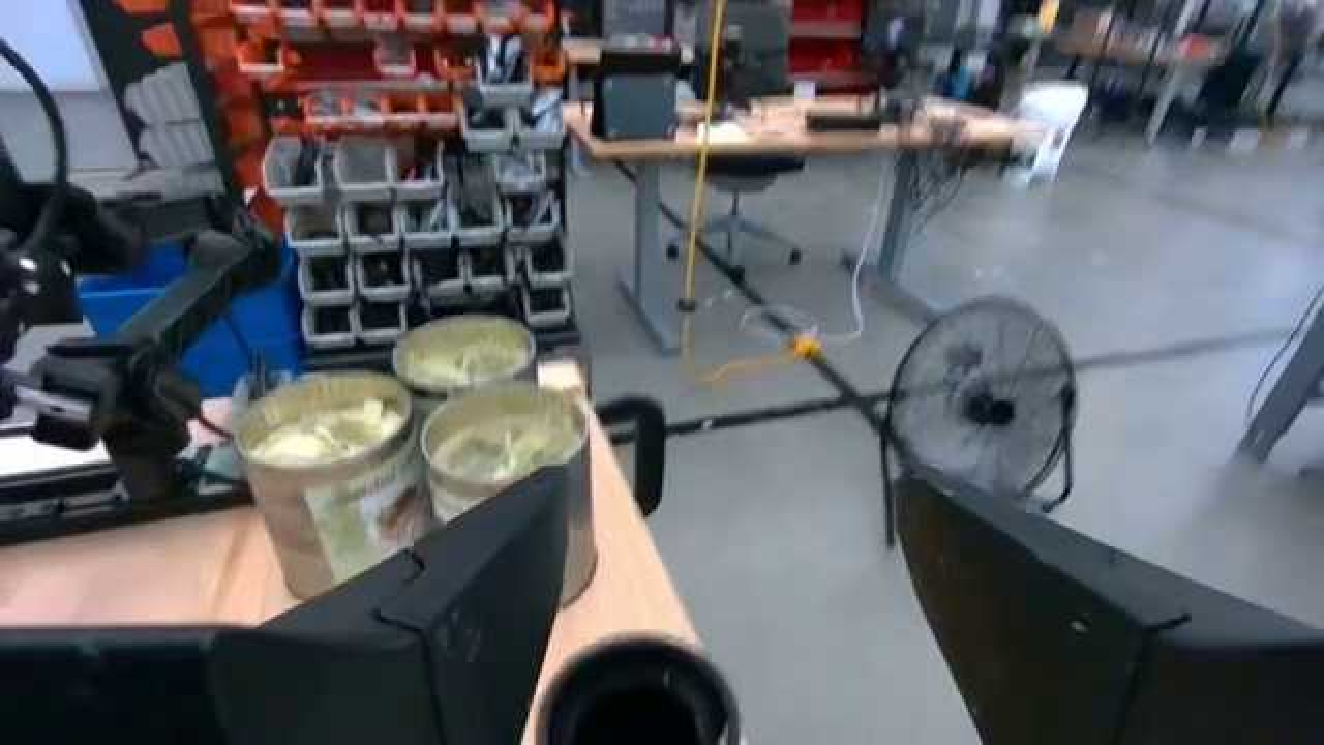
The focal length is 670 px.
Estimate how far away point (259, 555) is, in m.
0.539
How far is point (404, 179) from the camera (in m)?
2.108
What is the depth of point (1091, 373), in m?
2.543
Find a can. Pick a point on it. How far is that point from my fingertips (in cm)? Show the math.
Where the fingertips would meet: pixel (732, 489), depth ≈ 10.9 cm
Can: pixel (342, 508), depth ≈ 29.4 cm
Ahead = object depth − fingertip depth = 29.4 − 10.9 = 18.5 cm
Right of the fingertips ≈ -15.5 cm
Down from the fingertips ≈ 4.0 cm
Straight-line distance = √(ahead² + right² + down²) = √(18.5² + (-15.5)² + 4.0²) = 24.5 cm
